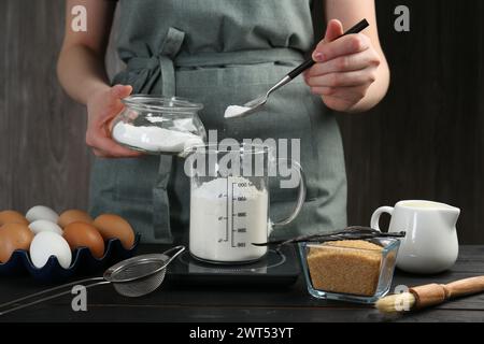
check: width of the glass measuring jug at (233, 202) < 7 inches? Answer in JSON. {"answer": true}
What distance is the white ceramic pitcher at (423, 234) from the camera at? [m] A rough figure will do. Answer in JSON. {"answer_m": 1.11}
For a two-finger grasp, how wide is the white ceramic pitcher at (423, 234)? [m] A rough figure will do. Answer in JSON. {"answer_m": 0.09}
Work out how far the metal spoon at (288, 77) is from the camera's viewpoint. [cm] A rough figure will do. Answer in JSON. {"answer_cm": 123}
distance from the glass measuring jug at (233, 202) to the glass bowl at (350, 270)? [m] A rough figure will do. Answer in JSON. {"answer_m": 0.15}
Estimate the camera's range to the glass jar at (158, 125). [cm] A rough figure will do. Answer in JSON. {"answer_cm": 115}
